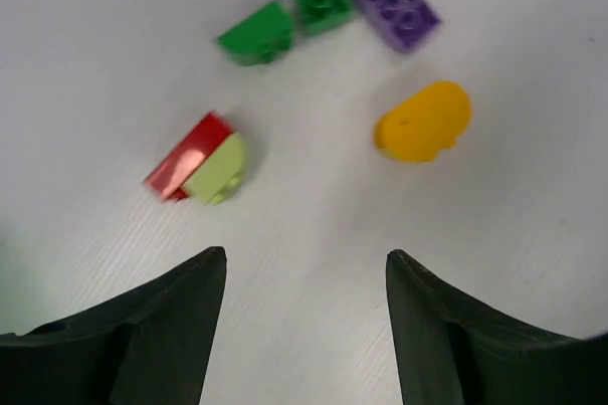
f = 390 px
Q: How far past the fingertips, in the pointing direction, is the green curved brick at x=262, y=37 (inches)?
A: Looks like 6.1 in.
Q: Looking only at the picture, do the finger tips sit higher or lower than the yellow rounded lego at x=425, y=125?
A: The finger tips are lower in the picture.
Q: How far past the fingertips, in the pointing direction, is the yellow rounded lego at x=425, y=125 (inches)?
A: Looks like 4.9 in.
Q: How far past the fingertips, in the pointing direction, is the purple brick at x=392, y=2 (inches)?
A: Looks like 7.5 in.
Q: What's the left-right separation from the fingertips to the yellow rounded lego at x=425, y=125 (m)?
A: Something like 0.075 m right.
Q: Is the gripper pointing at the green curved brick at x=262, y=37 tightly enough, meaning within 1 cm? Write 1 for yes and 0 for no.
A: 0
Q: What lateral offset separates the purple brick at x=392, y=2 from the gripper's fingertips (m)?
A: 0.054 m right, approximately.
